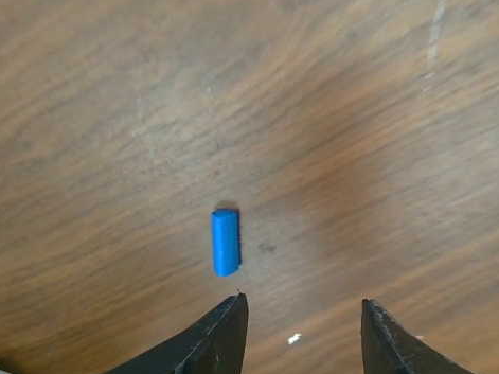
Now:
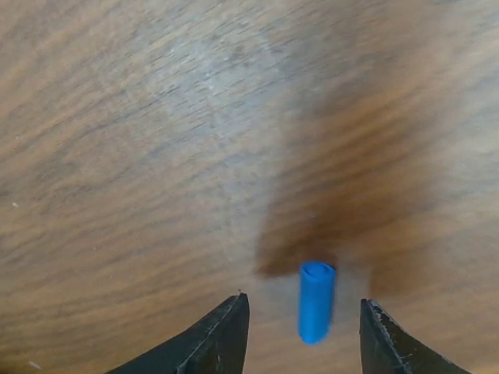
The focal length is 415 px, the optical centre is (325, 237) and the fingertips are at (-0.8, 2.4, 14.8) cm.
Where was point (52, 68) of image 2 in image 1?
[11, 67]
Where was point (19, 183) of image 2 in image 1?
out of view
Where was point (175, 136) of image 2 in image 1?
[109, 115]
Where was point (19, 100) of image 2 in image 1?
out of view
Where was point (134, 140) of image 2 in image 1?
[76, 119]
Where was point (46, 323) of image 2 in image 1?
[0, 291]
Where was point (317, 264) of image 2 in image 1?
[225, 210]
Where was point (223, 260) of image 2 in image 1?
[151, 214]
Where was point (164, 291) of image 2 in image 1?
[104, 248]
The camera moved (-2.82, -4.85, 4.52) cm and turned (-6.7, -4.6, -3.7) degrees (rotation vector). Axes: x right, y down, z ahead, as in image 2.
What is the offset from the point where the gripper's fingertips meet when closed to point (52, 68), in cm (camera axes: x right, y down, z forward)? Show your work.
Same point in image 1: (11, 67)
Lens distortion: small
Corrected for the turn = (11, 67) rotated by (6.7, 4.6, 3.7) degrees = (57, -1)
Disparity in y = -1 − 68 = -69 px
Pixels from centre = -1 − 237 = -238 px
Depth = (focal length × move down − pixels from centre × move ahead) ÷ disparity = (415 × (-4.85) − (-238) × 4.52) ÷ (-69) = (-2012.75 − (-1075.76)) ÷ (-69) = -936.99 ÷ (-69) = 13.6 cm
Right of the camera ≈ -9.1 cm
Down from the camera ≈ -5.6 cm
From the fingertips = (right, down, depth) − fingertips = (-9.1, -5.6, 13.6) − (-0.8, 2.4, 14.8) = (-8.3, -8.0, -1.2) cm
Would closing now pinch that exact spot? no
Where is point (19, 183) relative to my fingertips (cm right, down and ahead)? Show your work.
Same point in image 1: out of view, so can't triangulate
Estimated depth ≈ 15.7 cm
Right of the camera ≈ -11.8 cm
Down from the camera ≈ -2.1 cm
From the fingertips = (right, down, depth) − fingertips = (-11.8, -2.1, 15.7) − (-0.8, 2.4, 14.8) = (-11.0, -4.5, 0.9) cm
Would closing now pinch that exact spot? no
